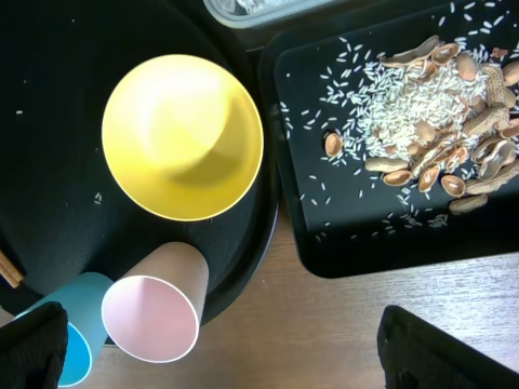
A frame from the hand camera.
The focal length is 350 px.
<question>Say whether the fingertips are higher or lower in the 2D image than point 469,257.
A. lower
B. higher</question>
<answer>A. lower</answer>
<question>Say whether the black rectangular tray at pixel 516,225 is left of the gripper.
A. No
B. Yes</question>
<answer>A. No</answer>
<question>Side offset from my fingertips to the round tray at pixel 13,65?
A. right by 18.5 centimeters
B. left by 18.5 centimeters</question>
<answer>B. left by 18.5 centimeters</answer>
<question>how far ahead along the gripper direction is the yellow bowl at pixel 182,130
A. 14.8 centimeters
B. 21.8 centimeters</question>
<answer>B. 21.8 centimeters</answer>
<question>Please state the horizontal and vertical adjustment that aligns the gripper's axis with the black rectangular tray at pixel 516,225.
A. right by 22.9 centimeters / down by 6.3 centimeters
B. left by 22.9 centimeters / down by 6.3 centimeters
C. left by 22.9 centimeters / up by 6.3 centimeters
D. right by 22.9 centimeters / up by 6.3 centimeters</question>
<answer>A. right by 22.9 centimeters / down by 6.3 centimeters</answer>
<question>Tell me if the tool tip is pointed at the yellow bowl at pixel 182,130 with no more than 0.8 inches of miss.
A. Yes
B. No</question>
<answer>B. No</answer>
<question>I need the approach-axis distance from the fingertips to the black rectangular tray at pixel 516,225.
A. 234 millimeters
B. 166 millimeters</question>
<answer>B. 166 millimeters</answer>
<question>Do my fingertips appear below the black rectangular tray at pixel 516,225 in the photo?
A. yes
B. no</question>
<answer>A. yes</answer>
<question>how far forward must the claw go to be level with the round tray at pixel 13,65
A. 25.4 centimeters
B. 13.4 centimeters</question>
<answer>A. 25.4 centimeters</answer>
